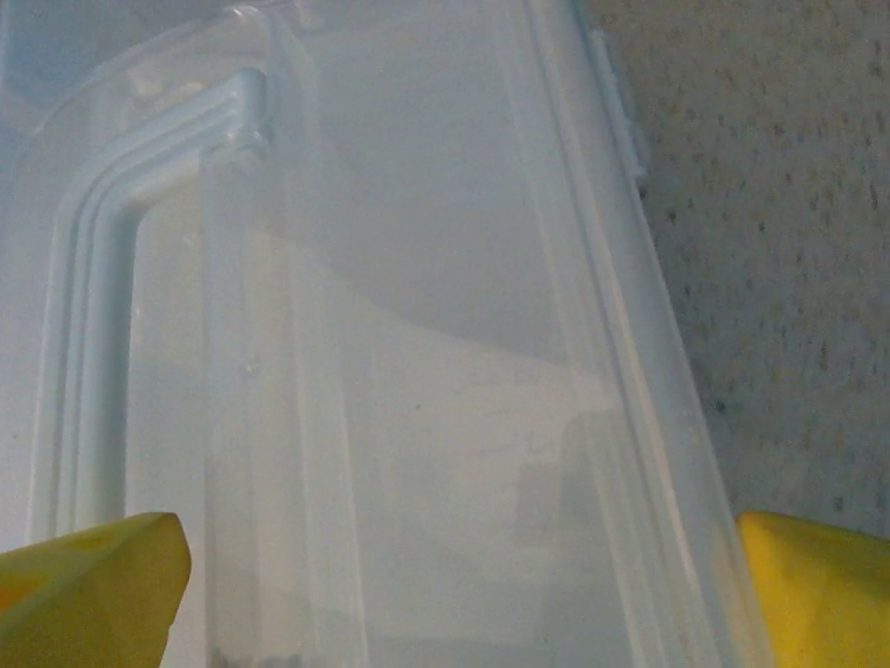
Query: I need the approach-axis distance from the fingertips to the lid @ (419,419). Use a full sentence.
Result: The gripper's remaining advance to be level with the lid @ (419,419) is 105 millimeters.
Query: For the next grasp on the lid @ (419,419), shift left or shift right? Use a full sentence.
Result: Relative to the end effector, the lid @ (419,419) falls on the left.
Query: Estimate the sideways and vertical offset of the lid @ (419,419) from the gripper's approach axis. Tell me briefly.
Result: Shift 12 millimeters left and 47 millimeters down.
